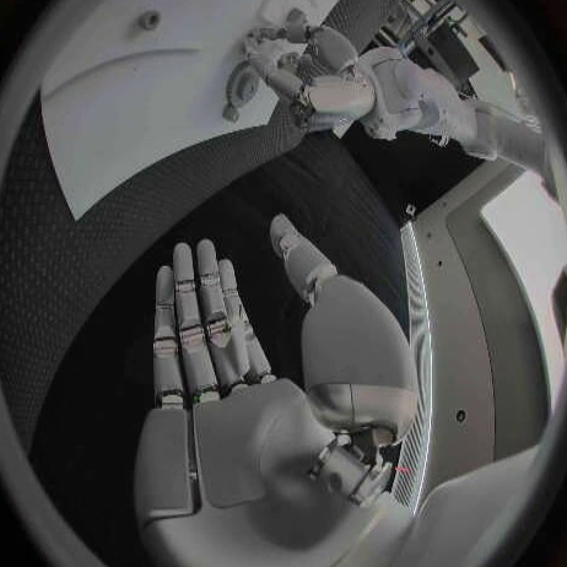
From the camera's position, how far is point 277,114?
0.338 metres

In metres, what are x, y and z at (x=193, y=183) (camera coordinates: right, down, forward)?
(-0.167, -0.151, 0.256)

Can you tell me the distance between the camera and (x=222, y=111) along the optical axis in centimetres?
18.4

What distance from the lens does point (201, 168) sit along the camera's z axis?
0.251 m

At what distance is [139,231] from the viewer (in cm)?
19.4

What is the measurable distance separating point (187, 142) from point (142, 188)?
0.259 feet

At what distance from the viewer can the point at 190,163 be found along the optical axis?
0.217 metres

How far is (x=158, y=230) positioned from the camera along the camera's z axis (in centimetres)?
24.2

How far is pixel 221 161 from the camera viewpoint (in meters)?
0.290

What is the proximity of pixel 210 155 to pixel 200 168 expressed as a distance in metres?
0.027

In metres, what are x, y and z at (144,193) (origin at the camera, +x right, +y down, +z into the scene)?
(-0.192, -0.101, 0.163)

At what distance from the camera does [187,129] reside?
15.5cm

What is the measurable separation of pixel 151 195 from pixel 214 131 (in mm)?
125

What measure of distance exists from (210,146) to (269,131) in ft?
0.717

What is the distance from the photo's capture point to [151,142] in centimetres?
12.2

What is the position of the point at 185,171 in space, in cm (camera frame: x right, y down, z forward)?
(-15.9, -14.9, 21.7)
